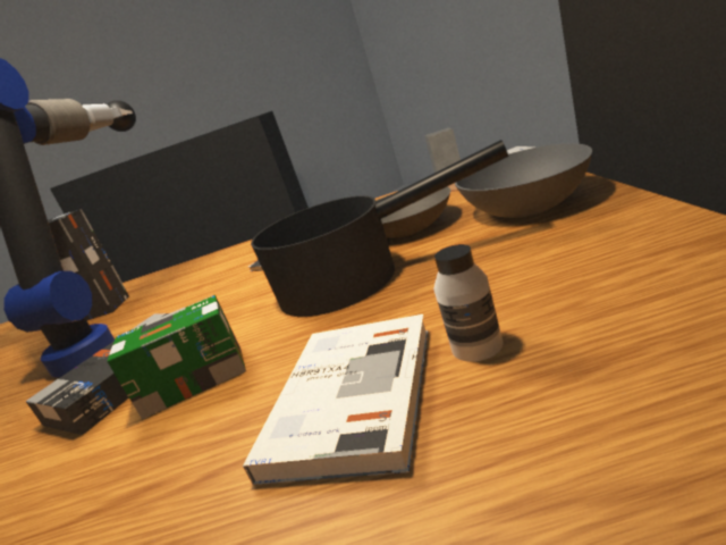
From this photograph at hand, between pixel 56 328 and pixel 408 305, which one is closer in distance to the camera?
pixel 408 305

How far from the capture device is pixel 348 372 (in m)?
0.413

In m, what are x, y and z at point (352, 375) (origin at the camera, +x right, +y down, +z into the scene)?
(-0.009, 0.087, 0.408)

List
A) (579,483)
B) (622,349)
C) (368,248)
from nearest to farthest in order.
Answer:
(579,483)
(622,349)
(368,248)

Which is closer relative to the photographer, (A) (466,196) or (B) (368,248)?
(B) (368,248)

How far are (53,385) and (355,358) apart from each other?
1.210 ft

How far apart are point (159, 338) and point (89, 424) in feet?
0.428

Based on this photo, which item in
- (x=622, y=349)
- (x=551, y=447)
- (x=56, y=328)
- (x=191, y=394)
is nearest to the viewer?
(x=551, y=447)

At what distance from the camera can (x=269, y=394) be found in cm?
45.8

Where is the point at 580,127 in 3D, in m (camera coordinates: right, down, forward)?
(0.457, -0.304, 1.012)

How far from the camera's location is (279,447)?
1.152 feet

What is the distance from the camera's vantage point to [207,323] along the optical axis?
48.5 centimetres

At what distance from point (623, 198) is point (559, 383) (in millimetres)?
374

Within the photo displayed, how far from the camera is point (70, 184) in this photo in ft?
6.230

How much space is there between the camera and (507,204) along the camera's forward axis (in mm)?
627

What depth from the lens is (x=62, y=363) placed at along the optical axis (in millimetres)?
647

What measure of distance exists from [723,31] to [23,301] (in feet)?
3.119

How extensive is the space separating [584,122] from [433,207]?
0.501m

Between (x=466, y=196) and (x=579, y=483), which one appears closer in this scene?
(x=579, y=483)

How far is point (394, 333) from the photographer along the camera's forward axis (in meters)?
0.450

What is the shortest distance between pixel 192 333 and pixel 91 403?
14.0cm

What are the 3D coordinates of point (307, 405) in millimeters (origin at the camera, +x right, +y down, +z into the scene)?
(-44, 107, 388)

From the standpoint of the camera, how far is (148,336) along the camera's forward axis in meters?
0.488
